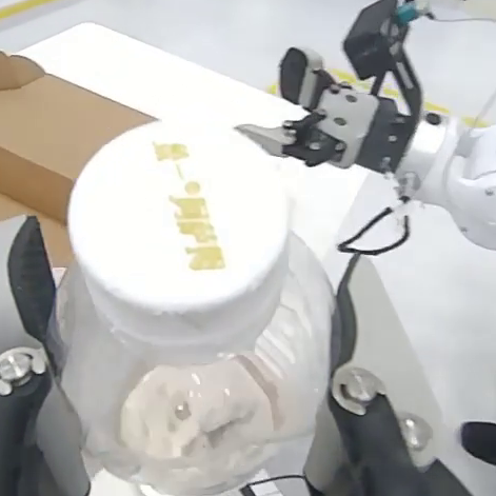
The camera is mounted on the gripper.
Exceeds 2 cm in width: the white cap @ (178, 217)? Yes
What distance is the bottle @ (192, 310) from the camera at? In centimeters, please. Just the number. 8.0
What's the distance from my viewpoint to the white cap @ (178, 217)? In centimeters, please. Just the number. 8.7
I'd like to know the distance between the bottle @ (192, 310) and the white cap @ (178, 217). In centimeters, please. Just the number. 1.7
